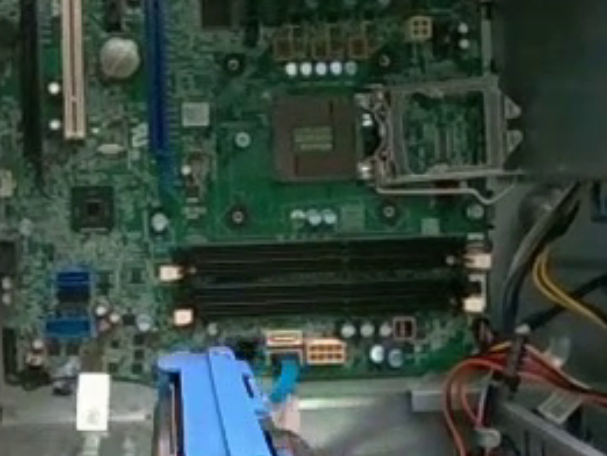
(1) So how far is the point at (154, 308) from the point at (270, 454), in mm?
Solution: Approximately 280 mm
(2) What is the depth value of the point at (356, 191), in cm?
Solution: Approximately 46.5 cm
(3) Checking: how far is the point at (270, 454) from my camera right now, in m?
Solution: Approximately 0.180 m
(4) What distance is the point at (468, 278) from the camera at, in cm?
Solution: Approximately 47.2 cm
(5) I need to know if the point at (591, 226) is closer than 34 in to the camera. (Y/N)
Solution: Y
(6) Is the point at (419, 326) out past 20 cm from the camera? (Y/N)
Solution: Y
